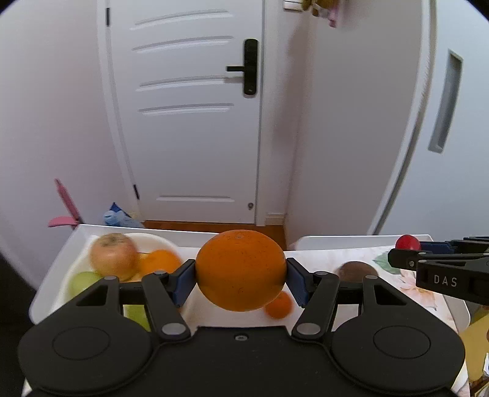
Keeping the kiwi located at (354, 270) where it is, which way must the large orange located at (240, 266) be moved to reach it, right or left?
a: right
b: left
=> a
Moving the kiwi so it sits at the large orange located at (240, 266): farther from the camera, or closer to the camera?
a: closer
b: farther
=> a
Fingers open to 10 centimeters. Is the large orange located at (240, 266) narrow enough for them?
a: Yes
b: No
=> a
